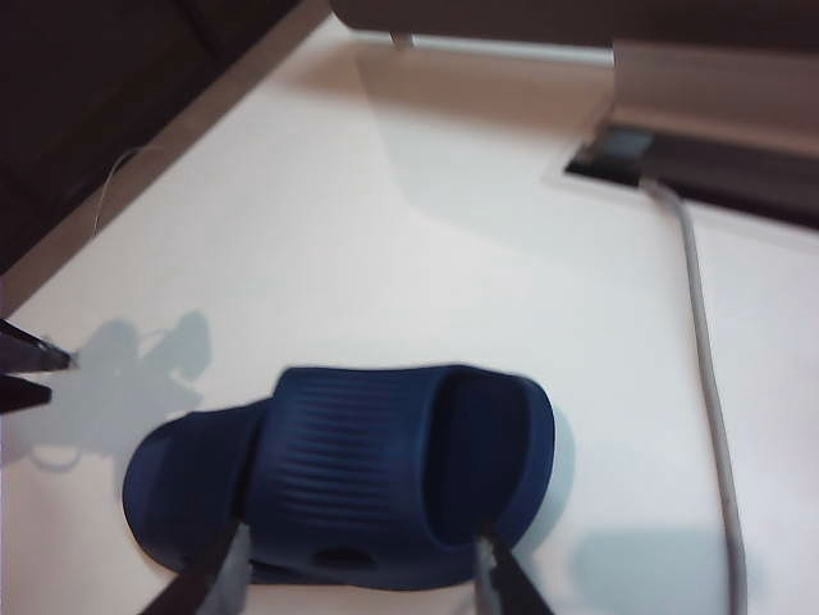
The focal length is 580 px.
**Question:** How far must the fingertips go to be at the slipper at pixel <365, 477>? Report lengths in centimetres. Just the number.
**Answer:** 19.9

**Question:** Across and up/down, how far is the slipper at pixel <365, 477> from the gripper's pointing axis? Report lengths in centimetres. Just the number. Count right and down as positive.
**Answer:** -1.9, 14.1

